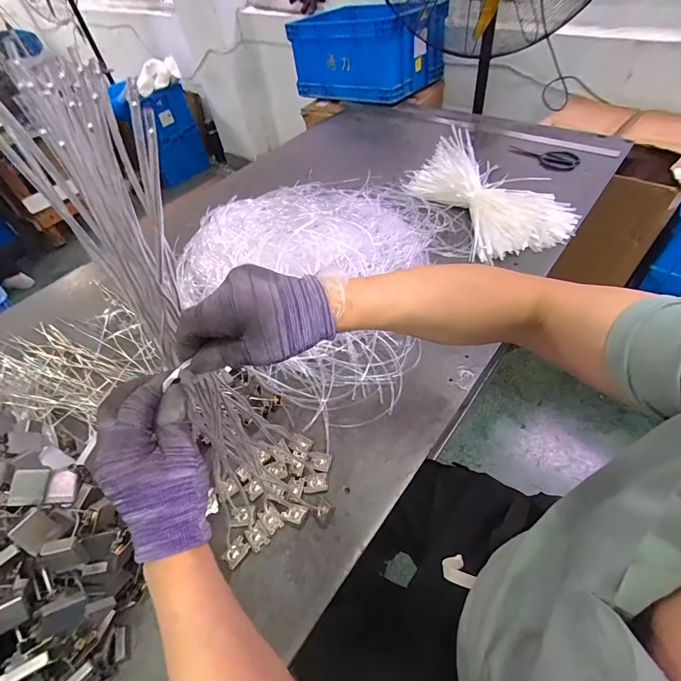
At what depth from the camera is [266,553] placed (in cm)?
51.7

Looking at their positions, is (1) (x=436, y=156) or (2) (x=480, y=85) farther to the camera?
(2) (x=480, y=85)

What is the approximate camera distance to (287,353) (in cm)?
29.3

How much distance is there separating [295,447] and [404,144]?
1.090 m

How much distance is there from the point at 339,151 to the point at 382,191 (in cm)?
38.8

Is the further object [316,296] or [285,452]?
[285,452]

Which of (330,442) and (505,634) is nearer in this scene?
(505,634)

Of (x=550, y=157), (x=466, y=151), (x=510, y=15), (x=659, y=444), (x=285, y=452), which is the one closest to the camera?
(x=659, y=444)

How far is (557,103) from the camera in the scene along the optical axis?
1.387 m

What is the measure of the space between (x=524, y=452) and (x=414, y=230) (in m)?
0.921

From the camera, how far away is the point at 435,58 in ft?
4.623

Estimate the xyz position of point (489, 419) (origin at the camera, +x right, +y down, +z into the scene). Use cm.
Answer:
(55.6, 29.4, 139.6)

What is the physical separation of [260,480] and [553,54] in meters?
1.606

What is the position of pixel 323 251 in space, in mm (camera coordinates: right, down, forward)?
(-32, -174, 729)

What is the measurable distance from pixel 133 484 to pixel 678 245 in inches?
56.73

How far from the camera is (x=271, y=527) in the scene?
527 millimetres

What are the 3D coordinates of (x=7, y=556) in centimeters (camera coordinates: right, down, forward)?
(-30.5, 19.8, 34.4)

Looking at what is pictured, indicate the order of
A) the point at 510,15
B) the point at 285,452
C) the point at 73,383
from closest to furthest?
the point at 285,452
the point at 73,383
the point at 510,15

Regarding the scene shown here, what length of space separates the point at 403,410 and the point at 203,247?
0.559 meters

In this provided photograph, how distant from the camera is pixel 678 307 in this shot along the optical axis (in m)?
0.272

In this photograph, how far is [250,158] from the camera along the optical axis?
2.619m

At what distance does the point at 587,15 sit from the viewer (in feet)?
3.895

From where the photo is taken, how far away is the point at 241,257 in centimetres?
74.0
